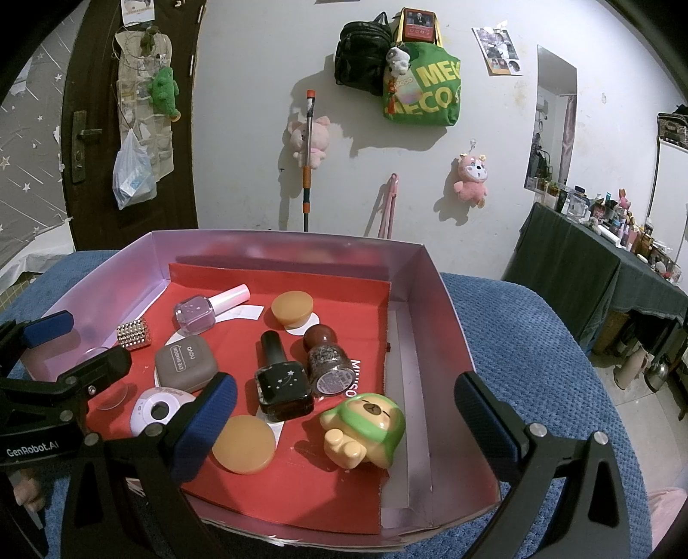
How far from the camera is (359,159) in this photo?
1.095 metres

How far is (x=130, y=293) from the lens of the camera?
0.228 meters

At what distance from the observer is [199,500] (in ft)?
0.325

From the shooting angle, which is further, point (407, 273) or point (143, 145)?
point (143, 145)

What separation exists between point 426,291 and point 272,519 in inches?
7.66

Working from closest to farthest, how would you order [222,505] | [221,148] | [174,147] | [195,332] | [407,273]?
1. [222,505]
2. [195,332]
3. [407,273]
4. [174,147]
5. [221,148]

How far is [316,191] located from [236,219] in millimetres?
477

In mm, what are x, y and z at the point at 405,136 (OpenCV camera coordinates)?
(273, -729, 1011)

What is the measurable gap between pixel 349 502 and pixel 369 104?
4.200ft

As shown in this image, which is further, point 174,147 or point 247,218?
point 247,218

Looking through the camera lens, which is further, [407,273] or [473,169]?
[473,169]

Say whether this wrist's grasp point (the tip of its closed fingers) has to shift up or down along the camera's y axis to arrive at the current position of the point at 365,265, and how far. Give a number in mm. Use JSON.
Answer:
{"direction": "up", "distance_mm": 67}

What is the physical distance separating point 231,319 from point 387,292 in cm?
15.2

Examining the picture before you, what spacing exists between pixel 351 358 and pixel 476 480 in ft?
0.450

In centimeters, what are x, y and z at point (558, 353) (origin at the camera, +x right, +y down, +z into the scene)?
(24.0, 6.2, 21.9)

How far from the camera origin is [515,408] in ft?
0.547

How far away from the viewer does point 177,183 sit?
3.454 ft

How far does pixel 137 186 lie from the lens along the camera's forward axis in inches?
26.85

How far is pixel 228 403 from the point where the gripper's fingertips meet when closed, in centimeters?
6.0

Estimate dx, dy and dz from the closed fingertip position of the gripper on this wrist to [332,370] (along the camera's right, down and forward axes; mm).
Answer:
(-9, 9, 34)

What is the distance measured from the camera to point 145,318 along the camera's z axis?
0.224 m

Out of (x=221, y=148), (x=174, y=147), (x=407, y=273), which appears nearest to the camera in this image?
(x=407, y=273)

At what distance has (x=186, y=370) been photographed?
6.23 inches

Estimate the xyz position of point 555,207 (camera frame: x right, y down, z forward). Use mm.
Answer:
(1075, -462, 964)

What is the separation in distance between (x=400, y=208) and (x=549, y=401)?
1.168 m

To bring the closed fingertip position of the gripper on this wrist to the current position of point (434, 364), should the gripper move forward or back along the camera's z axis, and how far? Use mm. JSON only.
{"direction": "forward", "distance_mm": 38}

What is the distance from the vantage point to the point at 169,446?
5.7 cm
